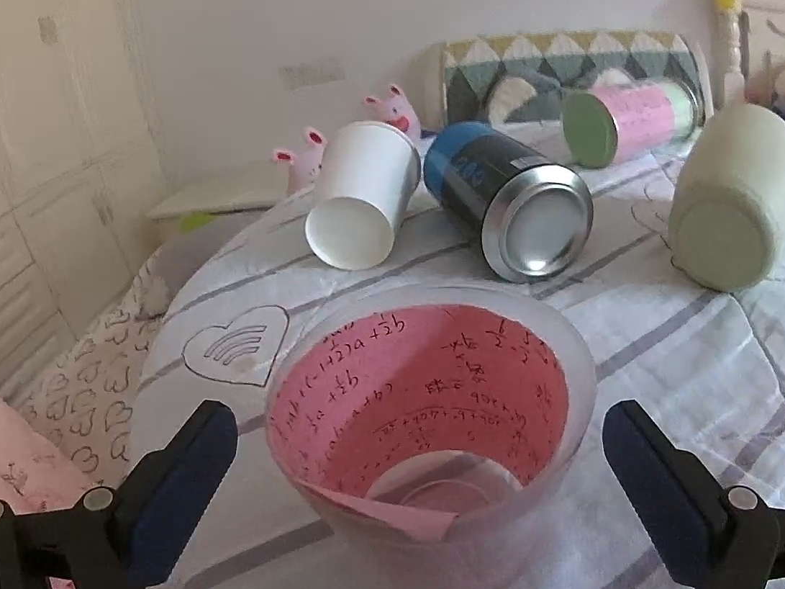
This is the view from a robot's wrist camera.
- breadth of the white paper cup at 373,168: 5.6 centimeters
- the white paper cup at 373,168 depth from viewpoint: 25.8 centimeters
